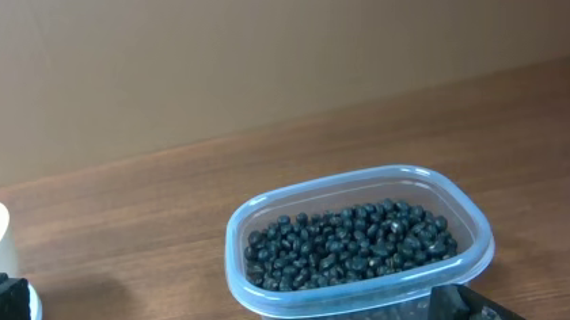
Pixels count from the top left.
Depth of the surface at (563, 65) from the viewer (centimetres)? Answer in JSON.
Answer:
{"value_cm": 63.0}
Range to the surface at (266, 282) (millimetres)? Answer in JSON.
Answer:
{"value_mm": 288}
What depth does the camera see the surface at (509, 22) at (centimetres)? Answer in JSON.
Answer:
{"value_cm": 61.5}
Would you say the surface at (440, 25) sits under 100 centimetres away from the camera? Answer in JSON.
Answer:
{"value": true}
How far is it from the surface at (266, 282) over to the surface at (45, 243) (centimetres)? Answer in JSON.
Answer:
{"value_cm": 31.0}
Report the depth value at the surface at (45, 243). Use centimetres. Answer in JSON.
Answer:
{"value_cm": 46.4}
